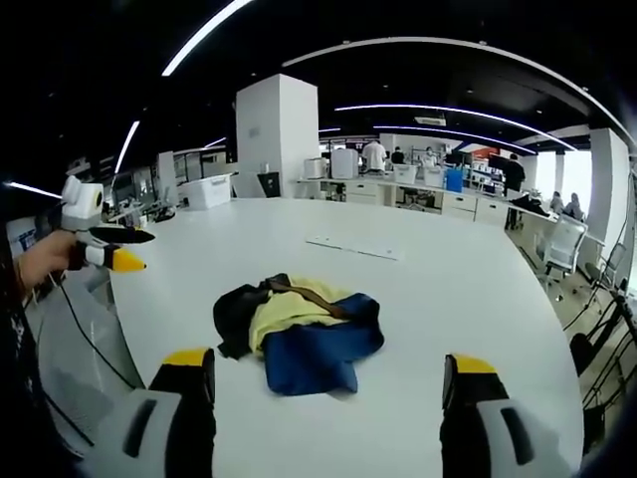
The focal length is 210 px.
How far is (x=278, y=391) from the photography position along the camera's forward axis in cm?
20.9

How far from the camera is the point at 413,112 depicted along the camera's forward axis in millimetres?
4500

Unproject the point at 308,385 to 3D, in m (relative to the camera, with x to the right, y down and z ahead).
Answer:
(-0.024, 0.161, 0.225)

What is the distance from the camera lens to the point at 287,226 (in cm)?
81.8

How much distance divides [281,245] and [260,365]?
43.3cm

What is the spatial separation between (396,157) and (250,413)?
6612 mm

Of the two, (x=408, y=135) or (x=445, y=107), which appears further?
(x=408, y=135)

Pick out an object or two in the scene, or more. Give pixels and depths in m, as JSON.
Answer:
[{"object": "pale strip", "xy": [355, 247], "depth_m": 0.603}, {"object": "garment", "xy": [299, 334], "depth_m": 0.270}]

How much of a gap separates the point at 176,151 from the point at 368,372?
7817 millimetres

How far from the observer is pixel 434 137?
529.1 centimetres

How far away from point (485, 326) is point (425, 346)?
0.137 m

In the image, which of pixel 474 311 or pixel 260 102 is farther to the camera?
pixel 260 102

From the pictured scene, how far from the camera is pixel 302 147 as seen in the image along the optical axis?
113.62 inches

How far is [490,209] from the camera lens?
67.51 inches

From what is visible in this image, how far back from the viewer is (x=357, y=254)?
1.869 feet

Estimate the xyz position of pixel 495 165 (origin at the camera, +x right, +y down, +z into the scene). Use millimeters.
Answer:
(3896, -2104, 3358)

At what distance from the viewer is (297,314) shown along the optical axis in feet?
0.950

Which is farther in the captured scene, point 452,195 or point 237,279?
point 452,195
